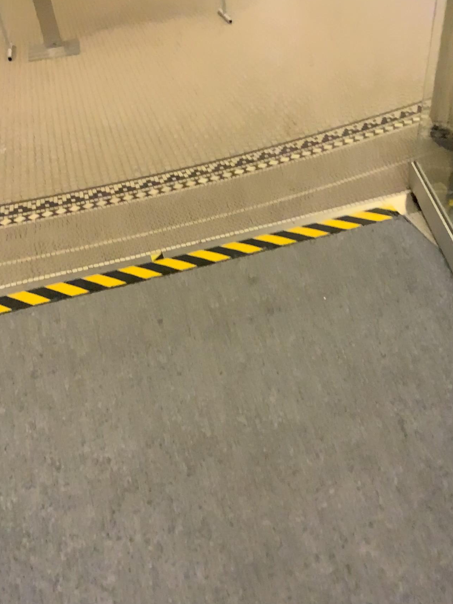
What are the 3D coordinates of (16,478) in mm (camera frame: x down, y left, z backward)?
(488, 583, -1565)

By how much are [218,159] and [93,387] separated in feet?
5.23

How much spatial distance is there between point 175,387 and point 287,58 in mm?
3232

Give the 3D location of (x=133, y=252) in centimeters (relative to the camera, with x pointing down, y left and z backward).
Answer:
(-21, 39, -236)

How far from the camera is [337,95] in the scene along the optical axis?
354 cm

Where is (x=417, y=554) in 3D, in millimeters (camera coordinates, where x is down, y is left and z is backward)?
(585, -441, -1288)

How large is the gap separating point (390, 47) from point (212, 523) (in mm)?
3863

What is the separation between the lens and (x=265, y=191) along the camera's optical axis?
2.66 meters

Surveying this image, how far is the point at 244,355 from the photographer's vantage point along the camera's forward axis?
1840 millimetres

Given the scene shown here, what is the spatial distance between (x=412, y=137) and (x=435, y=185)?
1.80 ft

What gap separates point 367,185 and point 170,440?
5.27 ft

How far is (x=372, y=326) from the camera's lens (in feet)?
6.18

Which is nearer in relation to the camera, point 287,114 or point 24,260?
point 24,260

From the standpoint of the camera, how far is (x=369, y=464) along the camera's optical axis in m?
1.48

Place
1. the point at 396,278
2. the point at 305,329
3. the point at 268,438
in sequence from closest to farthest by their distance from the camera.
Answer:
the point at 268,438 < the point at 305,329 < the point at 396,278

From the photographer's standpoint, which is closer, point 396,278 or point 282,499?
point 282,499

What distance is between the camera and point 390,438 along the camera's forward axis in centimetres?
154

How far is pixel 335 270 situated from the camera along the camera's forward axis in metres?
2.13

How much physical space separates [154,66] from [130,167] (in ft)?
5.55

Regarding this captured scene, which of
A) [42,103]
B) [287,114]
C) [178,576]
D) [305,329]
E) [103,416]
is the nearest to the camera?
[178,576]

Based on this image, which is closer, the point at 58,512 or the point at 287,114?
the point at 58,512

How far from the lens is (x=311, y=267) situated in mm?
2162

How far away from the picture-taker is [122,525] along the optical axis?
142cm
